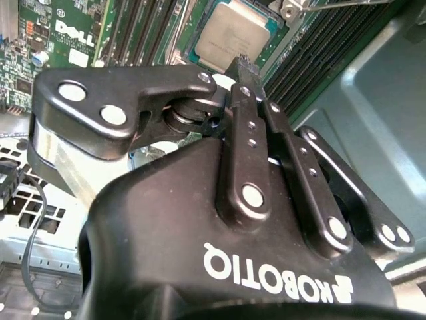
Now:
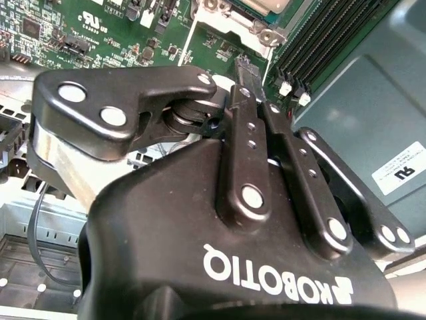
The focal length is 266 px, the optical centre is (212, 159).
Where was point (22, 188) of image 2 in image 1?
[17, 224]
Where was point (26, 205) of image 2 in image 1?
[21, 240]
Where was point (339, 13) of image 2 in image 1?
[297, 73]
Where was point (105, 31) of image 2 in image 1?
hidden
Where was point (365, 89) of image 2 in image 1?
hidden
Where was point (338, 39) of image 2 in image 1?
[298, 93]
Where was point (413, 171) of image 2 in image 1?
hidden
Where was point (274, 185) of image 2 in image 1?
on the gripper
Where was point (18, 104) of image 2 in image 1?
[14, 142]
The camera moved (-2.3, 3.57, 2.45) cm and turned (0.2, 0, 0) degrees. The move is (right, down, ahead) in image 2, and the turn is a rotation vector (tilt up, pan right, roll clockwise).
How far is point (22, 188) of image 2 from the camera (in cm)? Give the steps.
Same point in image 1: (17, 224)
Lens distortion: small
With the camera's turn undone = (17, 224) rotated by (-0.2, 0, 0) degrees = (17, 225)
Parallax in y = 225 - 188 = 37 px
Pixels from centre = 225 - 159 = 66 px
Depth = (focal length × move down - pixels from centre × move ahead) / parallax = (266 × 3.57 - 66 × 2.45) / 37 = (949.62 - 161.7) / 37 = 787.92 / 37 = 21.3 cm
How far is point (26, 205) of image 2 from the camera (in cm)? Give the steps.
Same point in image 1: (21, 240)
Lens distortion: small
With the camera's turn undone = (21, 240) rotated by (-0.2, 0, 0) degrees = (21, 241)
Parallax in y = 241 - 205 = 36 px
Pixels from centre = 241 - 159 = 82 px
Depth = (focal length × move down - pixels from centre × move ahead) / parallax = (266 × 3.57 - 82 × 2.45) / 36 = (949.62 - 200.9) / 36 = 748.72 / 36 = 20.8 cm
